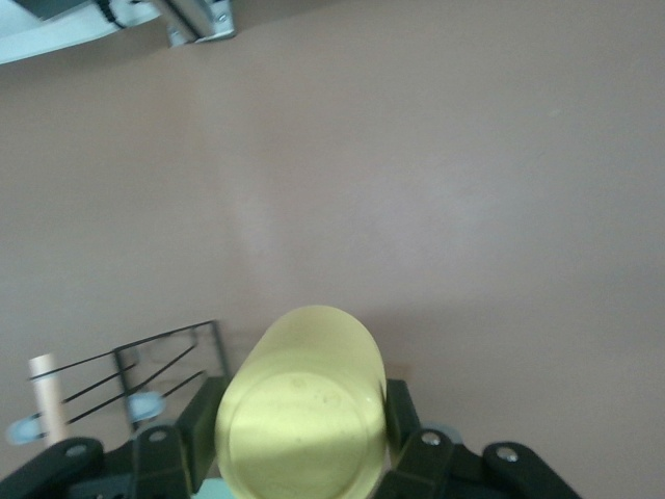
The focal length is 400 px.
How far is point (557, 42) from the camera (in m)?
0.424
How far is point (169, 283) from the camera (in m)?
0.478
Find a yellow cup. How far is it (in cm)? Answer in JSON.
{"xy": [301, 426], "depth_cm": 12.5}
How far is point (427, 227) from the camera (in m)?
0.438
